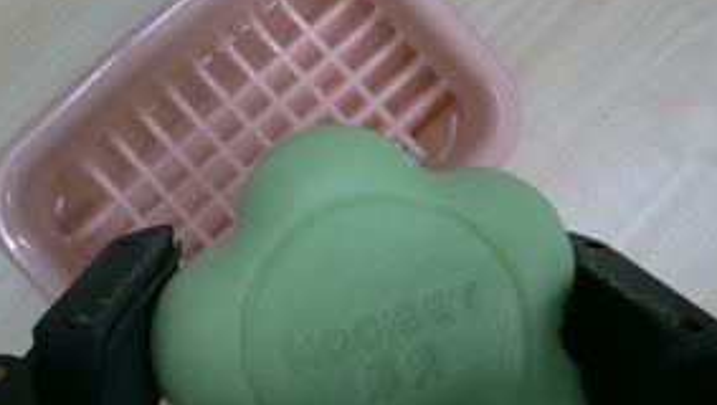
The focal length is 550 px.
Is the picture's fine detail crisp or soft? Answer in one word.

Soft

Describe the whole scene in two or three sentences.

A green, flower-shaped bar of soap with raised or stamped lettering is held between two dark gripper fingers. Behind it, a pink dish with a slatted grid sits on a pale, wood-grained surface.

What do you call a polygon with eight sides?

An octagon

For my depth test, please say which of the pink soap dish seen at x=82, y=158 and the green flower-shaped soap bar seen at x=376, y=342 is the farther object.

The pink soap dish.

